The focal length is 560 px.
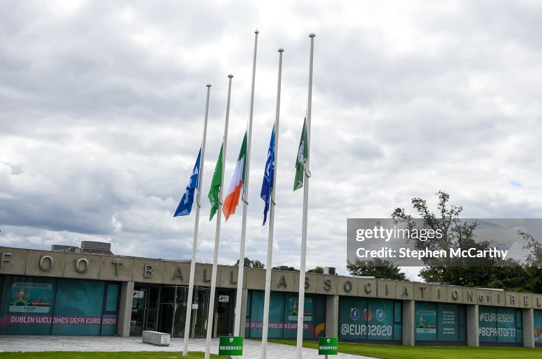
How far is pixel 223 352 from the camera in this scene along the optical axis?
15.9 metres

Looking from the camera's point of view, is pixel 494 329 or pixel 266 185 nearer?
pixel 266 185

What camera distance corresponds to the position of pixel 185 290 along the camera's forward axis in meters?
31.7

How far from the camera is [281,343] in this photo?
31280mm

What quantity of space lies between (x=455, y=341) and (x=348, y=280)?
12.7 metres

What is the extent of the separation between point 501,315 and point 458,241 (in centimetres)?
2276

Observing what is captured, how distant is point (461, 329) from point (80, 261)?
30215 millimetres

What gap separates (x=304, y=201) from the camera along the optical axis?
1807 centimetres

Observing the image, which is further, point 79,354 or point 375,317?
point 375,317

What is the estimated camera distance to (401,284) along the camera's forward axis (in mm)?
39588

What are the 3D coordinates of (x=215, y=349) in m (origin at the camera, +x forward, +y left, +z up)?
(26.17, 2.58, -7.89)

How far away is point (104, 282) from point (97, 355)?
9649 millimetres

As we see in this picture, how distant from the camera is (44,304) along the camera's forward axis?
28.4 metres

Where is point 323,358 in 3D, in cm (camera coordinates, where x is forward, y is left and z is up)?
(2451, -228, -780)

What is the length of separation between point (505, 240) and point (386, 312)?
3930 centimetres

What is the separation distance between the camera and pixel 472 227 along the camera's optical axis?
6927 centimetres

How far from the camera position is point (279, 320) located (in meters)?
35.0

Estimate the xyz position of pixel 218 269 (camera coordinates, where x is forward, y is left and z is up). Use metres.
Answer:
(31.43, 2.90, -5.01)

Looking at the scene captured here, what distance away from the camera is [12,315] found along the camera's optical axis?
90.3ft

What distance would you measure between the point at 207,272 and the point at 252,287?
10.5ft

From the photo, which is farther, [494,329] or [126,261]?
[494,329]

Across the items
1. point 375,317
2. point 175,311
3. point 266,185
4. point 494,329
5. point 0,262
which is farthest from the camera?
point 494,329

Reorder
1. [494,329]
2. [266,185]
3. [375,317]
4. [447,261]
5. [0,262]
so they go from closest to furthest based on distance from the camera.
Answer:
[266,185] < [0,262] < [375,317] < [494,329] < [447,261]
